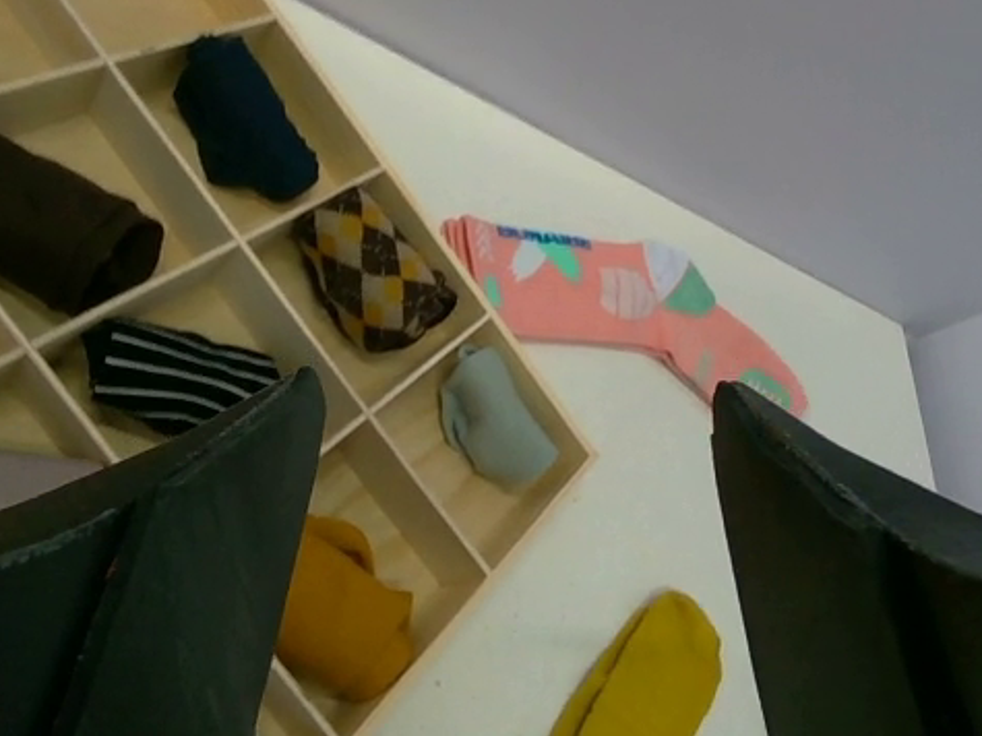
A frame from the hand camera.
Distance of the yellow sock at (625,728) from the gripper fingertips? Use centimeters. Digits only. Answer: 42.2
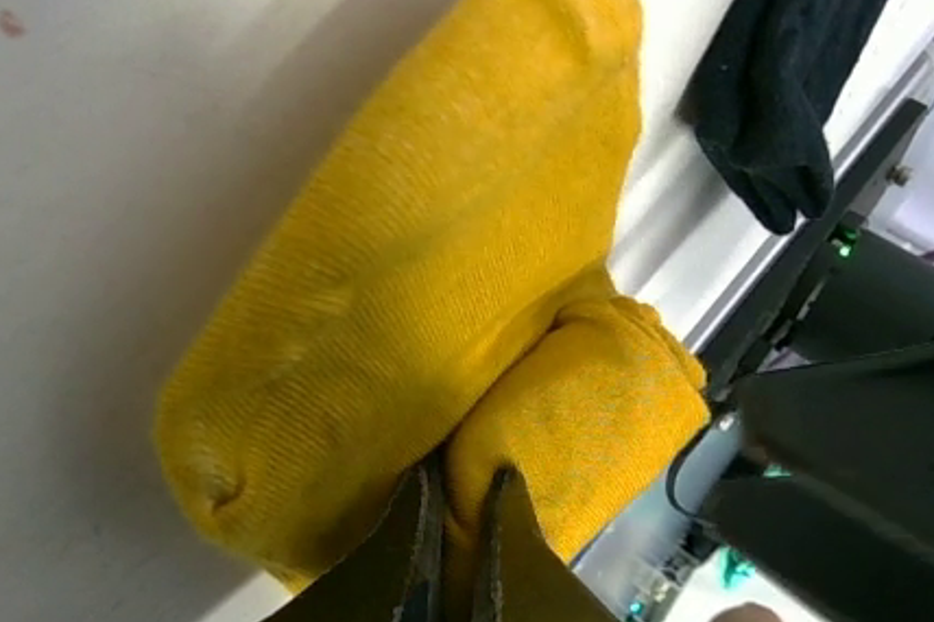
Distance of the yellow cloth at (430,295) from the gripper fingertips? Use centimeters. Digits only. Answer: 5.0
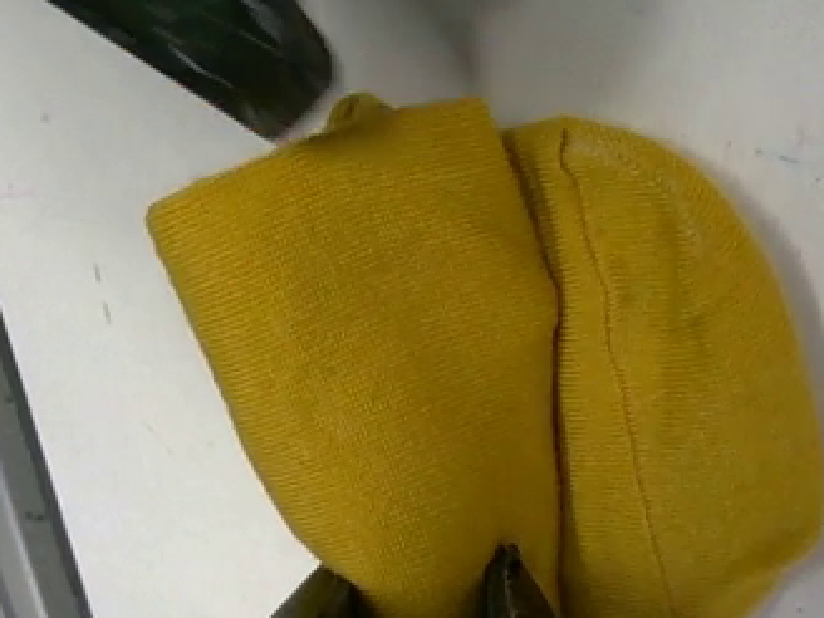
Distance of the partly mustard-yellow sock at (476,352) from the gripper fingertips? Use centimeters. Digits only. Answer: 4.0
